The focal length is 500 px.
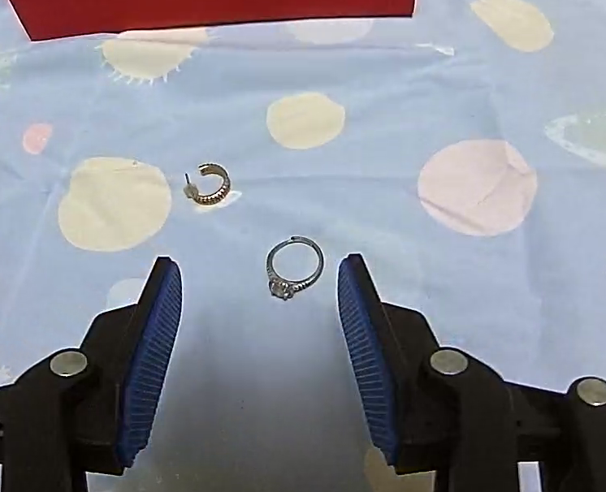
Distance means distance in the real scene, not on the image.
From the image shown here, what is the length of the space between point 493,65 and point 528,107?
0.030m

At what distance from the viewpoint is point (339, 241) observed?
0.607 ft

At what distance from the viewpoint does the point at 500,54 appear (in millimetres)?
222

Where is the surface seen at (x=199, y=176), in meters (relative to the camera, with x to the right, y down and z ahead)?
(-0.043, -0.029, 0.206)

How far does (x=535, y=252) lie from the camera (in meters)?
0.173

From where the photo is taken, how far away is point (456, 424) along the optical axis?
73mm

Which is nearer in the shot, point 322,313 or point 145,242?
point 322,313

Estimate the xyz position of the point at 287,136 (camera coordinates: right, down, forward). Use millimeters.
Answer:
(-6, -47, 211)

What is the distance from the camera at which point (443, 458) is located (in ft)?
0.234

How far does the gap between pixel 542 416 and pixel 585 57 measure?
0.214 meters

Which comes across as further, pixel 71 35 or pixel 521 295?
pixel 71 35

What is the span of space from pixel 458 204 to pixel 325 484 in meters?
0.112

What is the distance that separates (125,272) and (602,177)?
0.199 meters

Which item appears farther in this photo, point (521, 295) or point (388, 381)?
point (521, 295)

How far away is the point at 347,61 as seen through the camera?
229mm

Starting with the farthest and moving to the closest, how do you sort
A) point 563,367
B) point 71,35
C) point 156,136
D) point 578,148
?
point 71,35 → point 156,136 → point 578,148 → point 563,367

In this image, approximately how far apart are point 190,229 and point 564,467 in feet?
0.518

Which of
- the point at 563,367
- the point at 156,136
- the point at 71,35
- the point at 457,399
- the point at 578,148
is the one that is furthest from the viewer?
the point at 71,35

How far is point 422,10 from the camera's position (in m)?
0.243

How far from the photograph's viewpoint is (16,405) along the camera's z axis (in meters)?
0.068

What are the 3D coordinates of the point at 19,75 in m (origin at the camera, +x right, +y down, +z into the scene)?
(-0.171, -0.097, 0.253)

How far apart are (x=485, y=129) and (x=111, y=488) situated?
20.0cm

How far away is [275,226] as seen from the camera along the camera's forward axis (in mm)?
191
